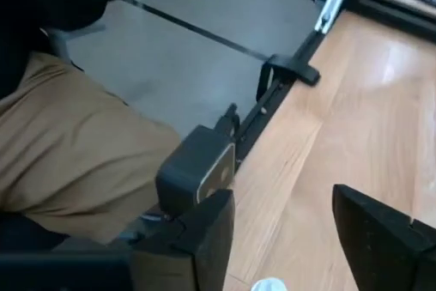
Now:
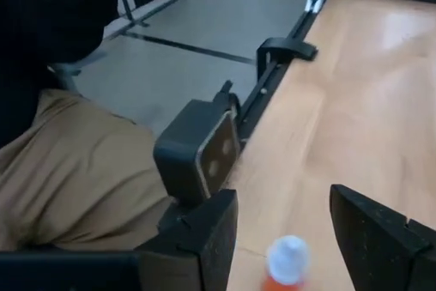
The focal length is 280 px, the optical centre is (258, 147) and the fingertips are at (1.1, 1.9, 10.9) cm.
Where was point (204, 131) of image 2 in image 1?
[207, 164]
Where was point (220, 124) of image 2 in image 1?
[224, 158]
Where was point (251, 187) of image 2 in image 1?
[240, 211]
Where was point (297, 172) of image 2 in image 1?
[285, 202]
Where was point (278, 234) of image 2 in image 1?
[260, 273]
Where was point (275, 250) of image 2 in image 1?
[257, 290]
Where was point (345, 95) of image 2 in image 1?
[340, 129]
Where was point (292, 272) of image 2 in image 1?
out of view
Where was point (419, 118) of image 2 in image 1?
[402, 163]
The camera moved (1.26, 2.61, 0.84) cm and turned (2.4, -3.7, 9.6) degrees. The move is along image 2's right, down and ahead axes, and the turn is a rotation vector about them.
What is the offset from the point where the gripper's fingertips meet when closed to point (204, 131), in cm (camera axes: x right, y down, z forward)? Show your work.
Same point in image 1: (207, 164)
Lens distortion: small
Without the rotation = (207, 164) rotated by (-2.4, 3.7, -9.6) degrees = (230, 182)
Shift in y = 182 - 131 = 51 px
Pixels from centre = 182 - 147 = 35 px
Depth = (focal length · move down - pixels from centre · move ahead) / shift = (280 · 2.61 - 35 · 0.84) / 51 = (730.8 - 29.4) / 51 = 701.4 / 51 = 13.8 cm
Right of the camera = (x - centre x) · depth / focal length = (204 - 258) · 13.8 / 280 = -2.7 cm
Down from the camera = (y - centre y) · depth / focal length = (131 - 147) · 13.8 / 280 = -0.8 cm
Offset = (right, down, depth) - fingertips = (-2.7, -0.8, 13.8) - (1.1, 1.9, 10.9) = (-3.8, -2.7, 2.9) cm
Between the fingers? no
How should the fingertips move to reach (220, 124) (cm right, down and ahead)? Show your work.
Same point in image 1: (224, 158)
Lens distortion: small
Without the rotation = (224, 158) rotated by (-2.4, 3.7, -9.6) degrees = (245, 174)
Shift in y = 174 - 124 = 50 px
Pixels from centre = 174 - 147 = 27 px
Depth = (focal length · move down - pixels from centre · move ahead) / shift = (280 · 2.61 - 27 · 0.84) / 50 = (730.8 - 22.68) / 50 = 708.12 / 50 = 14.2 cm
Right of the camera = (x - centre x) · depth / focal length = (220 - 258) · 14.2 / 280 = -1.9 cm
Down from the camera = (y - centre y) · depth / focal length = (124 - 147) · 14.2 / 280 = -1.2 cm
Offset = (right, down, depth) - fingertips = (-1.9, -1.2, 14.2) - (1.1, 1.9, 10.9) = (-3.0, -3.1, 3.3) cm
Between the fingers? no
